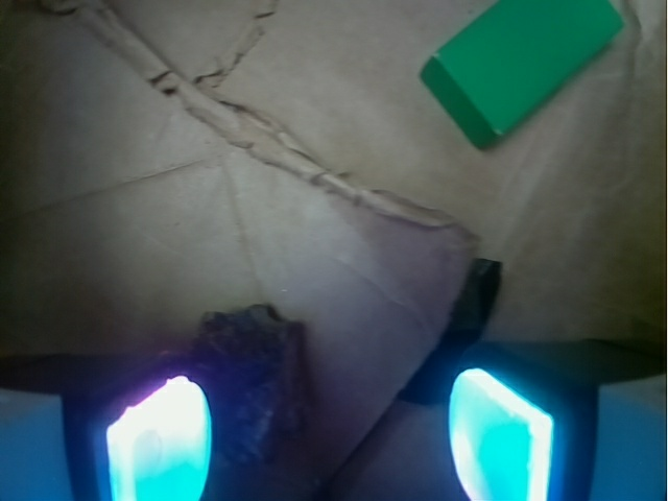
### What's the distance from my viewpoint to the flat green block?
3.6 inches

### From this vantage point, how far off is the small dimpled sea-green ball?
I'd need a view that shows the small dimpled sea-green ball, and this one doesn't.

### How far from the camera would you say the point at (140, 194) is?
4.6 inches

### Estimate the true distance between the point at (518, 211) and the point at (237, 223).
3.5 inches

